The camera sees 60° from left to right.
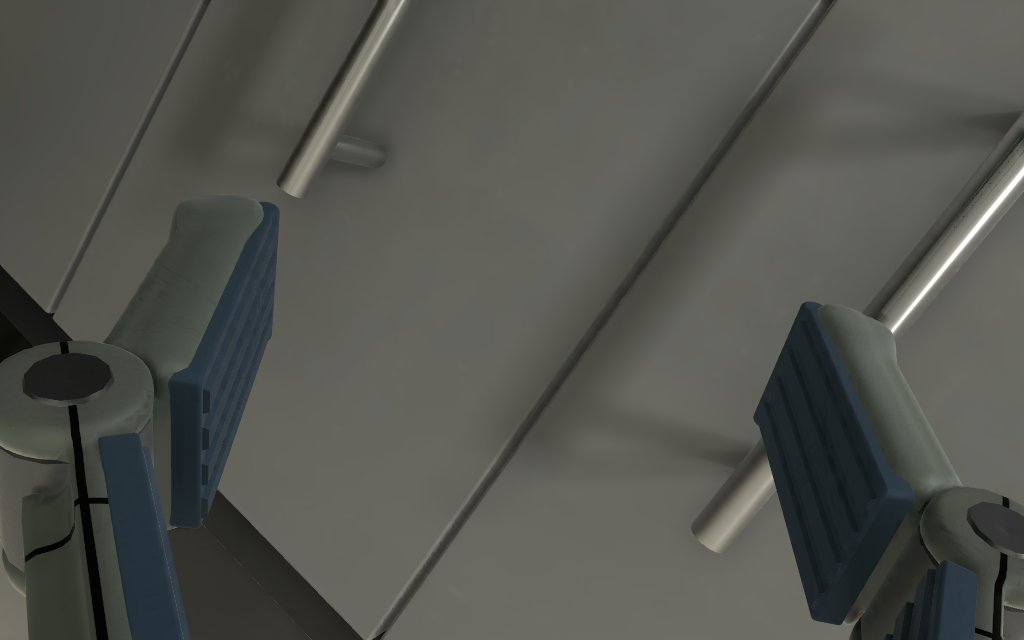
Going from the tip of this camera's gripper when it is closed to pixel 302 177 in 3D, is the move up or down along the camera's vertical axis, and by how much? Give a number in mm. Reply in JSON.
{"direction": "up", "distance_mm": 53}

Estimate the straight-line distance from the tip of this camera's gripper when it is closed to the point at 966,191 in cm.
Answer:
15.4

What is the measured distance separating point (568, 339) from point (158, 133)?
20.8 centimetres

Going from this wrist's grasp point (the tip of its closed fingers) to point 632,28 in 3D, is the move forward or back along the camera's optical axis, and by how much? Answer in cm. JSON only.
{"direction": "forward", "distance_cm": 17.5}

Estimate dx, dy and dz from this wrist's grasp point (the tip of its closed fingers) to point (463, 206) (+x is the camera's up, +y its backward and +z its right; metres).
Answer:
(0.046, -0.203, -0.021)

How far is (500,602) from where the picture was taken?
33.1 centimetres

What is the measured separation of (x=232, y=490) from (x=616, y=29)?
243mm

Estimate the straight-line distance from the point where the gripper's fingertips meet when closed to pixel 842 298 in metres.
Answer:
0.182

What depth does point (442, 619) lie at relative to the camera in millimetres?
341

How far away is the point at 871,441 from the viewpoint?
104 mm

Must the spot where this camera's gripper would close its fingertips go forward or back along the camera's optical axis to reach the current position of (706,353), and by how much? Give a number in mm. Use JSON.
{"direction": "forward", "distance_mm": 169}

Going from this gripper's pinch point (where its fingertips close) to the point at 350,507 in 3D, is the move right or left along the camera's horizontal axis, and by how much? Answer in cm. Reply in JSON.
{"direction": "left", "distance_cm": 6.7}

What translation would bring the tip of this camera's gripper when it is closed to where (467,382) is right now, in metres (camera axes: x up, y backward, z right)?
(-0.019, -0.206, -0.020)

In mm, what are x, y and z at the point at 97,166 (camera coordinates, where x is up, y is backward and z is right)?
(69, -404, -188)

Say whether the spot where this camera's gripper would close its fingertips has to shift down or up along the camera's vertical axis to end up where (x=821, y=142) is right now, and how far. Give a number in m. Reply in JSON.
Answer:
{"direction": "up", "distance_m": 0.060}

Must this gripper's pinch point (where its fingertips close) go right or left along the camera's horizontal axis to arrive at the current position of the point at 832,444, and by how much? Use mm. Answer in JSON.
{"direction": "right", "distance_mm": 37}

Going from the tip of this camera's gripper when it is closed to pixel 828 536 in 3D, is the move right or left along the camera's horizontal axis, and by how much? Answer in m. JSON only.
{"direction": "right", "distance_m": 0.035}

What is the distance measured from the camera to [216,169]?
37.7 centimetres

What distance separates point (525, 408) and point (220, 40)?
20.2cm

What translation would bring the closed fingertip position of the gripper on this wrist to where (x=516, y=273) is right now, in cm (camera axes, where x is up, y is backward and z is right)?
(2.1, -19.6, -0.1)
